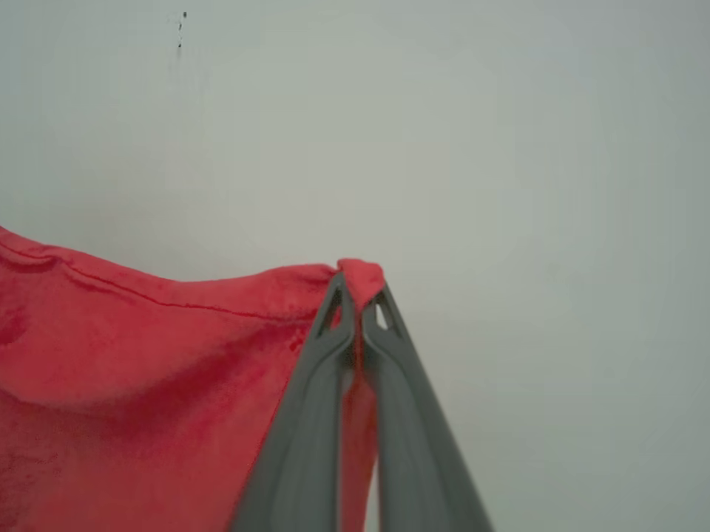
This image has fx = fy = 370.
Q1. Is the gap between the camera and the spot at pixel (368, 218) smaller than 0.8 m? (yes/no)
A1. yes

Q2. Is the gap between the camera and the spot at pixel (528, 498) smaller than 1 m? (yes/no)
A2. yes

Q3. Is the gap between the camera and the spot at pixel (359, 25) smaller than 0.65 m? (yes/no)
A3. yes

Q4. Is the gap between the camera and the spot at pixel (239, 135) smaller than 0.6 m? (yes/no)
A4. yes

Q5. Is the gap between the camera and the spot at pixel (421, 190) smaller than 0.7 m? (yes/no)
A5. yes

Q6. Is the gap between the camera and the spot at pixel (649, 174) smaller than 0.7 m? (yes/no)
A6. yes

